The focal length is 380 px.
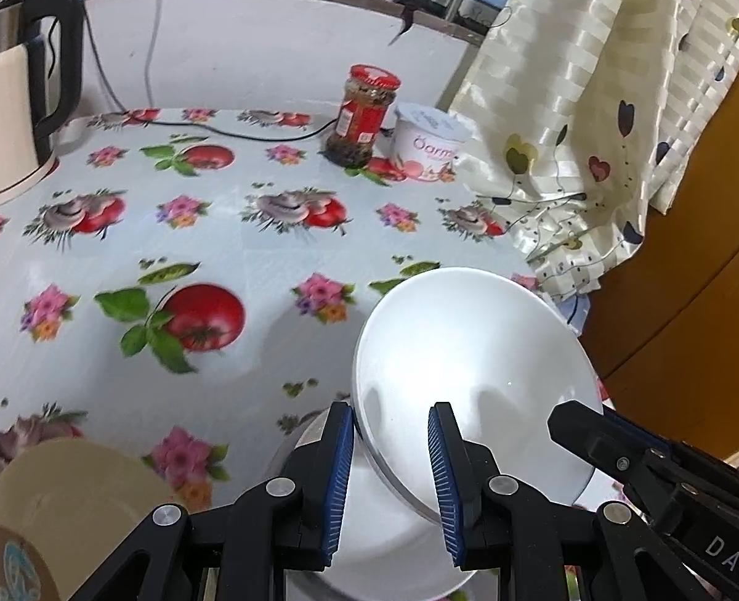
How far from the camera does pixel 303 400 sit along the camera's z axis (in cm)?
25.9

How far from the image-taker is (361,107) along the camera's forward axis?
0.426 meters

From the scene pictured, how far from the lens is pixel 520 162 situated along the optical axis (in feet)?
1.944

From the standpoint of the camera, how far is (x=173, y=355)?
0.247 m

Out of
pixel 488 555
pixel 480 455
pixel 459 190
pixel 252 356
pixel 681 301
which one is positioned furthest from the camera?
pixel 681 301

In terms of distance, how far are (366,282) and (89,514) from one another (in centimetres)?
29.6

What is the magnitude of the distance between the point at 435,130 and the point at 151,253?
389mm

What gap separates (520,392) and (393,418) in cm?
6.6

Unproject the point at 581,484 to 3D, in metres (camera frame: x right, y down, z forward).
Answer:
(0.087, 0.075, 0.125)

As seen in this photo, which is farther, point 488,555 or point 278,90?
point 278,90

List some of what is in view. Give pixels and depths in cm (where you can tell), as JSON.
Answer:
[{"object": "white bowl", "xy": [470, 349], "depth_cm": 17.3}, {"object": "red-lidded jar", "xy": [363, 118], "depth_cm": 43.7}, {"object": "yoghurt tub", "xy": [430, 142], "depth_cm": 47.9}, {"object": "tan plate", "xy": [64, 515]}, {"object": "flowered tablecloth", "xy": [242, 250], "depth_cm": 33.5}, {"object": "curtain", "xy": [606, 90], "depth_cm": 50.5}]

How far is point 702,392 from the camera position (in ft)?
2.177

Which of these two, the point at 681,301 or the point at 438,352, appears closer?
the point at 438,352

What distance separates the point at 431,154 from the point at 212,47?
39.1cm

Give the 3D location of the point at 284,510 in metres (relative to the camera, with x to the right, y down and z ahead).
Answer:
(-0.019, 0.045, 0.072)

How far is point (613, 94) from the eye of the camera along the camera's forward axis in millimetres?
487

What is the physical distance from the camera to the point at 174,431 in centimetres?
21.3

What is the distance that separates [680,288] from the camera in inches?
28.84
